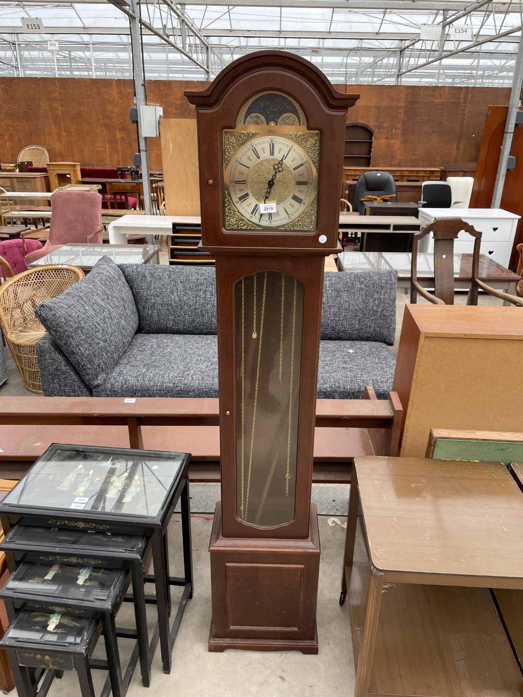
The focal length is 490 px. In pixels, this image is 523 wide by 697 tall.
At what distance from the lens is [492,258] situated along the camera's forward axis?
5.55m

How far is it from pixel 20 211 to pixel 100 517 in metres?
6.64

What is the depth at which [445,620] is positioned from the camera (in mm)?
1646

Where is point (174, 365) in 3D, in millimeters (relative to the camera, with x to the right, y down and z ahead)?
(-476, 92, 2686)

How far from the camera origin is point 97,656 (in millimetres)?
1618

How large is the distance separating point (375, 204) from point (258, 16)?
230 inches

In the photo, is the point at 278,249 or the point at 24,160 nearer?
the point at 278,249

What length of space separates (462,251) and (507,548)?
480 cm

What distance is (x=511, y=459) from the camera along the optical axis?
5.10 ft

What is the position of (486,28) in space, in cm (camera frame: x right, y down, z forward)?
(434, -619, 952)

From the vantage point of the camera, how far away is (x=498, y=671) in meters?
1.49

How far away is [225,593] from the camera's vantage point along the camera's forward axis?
5.14 ft

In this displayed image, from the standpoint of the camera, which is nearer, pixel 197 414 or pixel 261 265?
pixel 261 265

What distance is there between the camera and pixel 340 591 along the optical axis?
1.87m

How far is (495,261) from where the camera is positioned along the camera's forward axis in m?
4.70

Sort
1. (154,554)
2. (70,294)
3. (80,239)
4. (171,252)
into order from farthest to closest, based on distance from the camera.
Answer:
(80,239) → (171,252) → (70,294) → (154,554)

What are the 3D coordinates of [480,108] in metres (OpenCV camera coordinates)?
(4.42, -4.85, 9.95)

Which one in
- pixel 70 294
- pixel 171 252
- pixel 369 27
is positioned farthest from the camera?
pixel 369 27

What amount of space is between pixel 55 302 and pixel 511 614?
7.37ft

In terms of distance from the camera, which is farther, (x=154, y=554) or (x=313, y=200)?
(x=154, y=554)

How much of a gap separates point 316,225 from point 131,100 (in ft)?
36.1

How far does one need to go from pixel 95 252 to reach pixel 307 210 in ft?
11.4

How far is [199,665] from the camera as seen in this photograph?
1601 mm
